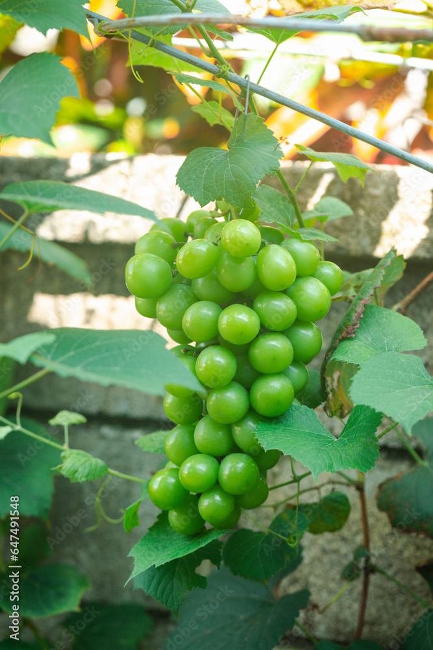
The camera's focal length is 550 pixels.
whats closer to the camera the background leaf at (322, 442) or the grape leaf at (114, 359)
The grape leaf.
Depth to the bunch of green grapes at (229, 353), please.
322mm.
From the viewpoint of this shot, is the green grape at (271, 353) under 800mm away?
Yes.
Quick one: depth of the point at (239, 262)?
314mm.
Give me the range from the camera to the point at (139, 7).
345mm.
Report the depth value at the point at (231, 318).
308mm.
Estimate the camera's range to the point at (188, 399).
340mm.
